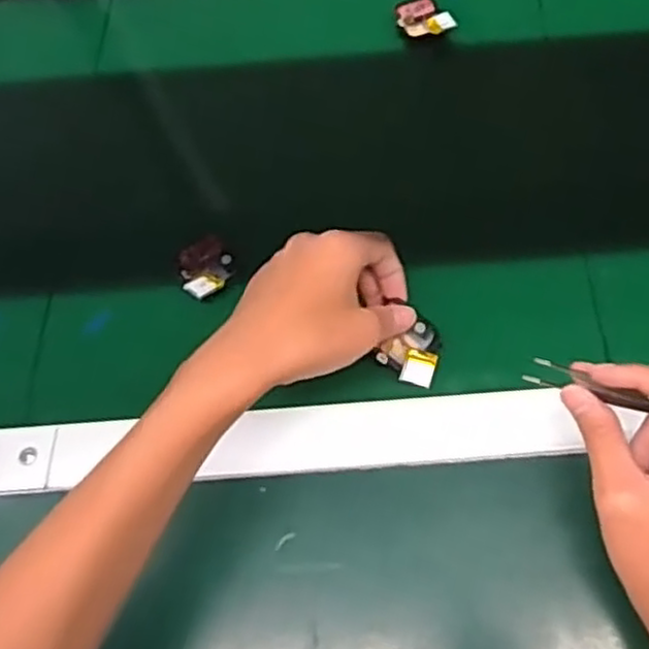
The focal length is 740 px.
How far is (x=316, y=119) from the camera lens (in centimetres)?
65.7

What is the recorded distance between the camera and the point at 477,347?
1.643 feet

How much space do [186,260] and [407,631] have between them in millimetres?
280

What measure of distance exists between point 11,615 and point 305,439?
0.634ft

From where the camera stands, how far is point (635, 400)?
359 mm

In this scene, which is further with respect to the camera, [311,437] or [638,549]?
[311,437]

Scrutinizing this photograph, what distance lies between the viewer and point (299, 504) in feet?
1.488

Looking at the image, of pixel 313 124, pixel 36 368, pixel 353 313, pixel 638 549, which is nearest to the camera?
pixel 638 549

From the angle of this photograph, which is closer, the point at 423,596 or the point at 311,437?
the point at 423,596

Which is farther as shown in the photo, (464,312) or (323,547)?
(464,312)

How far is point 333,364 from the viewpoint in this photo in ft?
1.327

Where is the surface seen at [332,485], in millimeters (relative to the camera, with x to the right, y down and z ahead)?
(7, 95, 454)

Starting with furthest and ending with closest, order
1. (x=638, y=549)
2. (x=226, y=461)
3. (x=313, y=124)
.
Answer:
(x=313, y=124) > (x=226, y=461) > (x=638, y=549)

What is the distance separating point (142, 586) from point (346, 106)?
406mm

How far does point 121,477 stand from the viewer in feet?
1.173

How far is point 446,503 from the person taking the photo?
44.3 cm

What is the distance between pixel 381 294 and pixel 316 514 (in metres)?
0.138

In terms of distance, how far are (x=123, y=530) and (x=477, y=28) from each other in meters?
0.472

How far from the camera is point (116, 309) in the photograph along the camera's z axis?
1.738ft

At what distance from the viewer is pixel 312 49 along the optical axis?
0.628 m

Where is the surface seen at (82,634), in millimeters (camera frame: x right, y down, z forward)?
(-104, 136, 359)

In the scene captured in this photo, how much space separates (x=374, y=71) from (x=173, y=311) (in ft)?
0.893

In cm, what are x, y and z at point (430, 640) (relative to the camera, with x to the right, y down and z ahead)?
(6.1, 17.3, 41.7)
